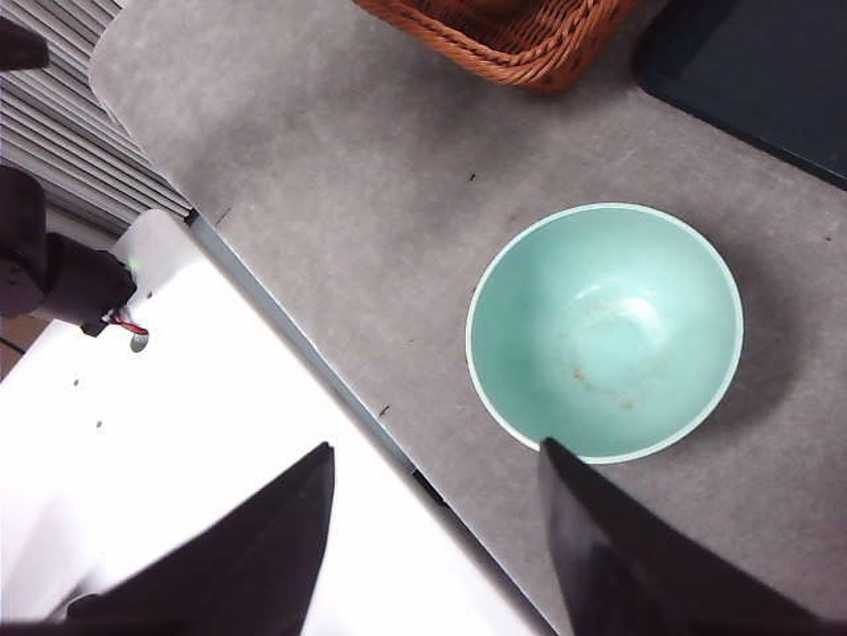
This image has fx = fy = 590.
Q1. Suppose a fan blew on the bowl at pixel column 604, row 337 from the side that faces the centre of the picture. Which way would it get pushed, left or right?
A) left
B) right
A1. B

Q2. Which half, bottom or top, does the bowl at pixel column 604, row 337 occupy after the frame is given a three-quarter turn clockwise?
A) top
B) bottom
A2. A

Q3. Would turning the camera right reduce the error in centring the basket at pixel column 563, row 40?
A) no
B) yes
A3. B

